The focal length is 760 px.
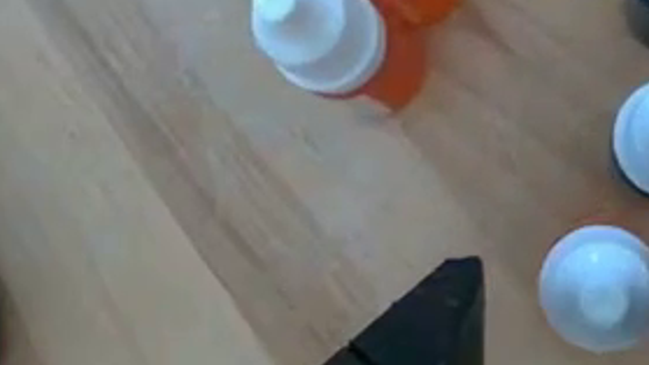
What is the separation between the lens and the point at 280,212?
0.15 m

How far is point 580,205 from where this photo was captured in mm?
133

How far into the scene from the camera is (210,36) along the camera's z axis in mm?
159

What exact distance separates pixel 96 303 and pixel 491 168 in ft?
0.27

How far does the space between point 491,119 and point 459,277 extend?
0.05 metres

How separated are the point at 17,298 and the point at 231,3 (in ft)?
0.24

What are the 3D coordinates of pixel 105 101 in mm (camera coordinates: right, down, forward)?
(-43, -17, 167)

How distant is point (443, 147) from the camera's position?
142 mm

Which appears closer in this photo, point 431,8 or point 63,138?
point 431,8

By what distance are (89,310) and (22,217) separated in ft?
0.08

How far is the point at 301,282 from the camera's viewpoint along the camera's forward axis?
0.15m

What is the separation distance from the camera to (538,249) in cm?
13.5

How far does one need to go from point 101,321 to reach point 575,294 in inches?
4.02

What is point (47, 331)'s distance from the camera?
16.8 cm

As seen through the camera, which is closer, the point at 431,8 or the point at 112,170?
the point at 431,8

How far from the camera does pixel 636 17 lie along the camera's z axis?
0.12 m

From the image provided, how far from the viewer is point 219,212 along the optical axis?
15.7cm

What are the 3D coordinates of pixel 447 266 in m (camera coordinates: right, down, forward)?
(0.016, 0.011, 0.100)

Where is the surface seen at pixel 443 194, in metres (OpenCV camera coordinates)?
(0.022, 0.002, 0.142)
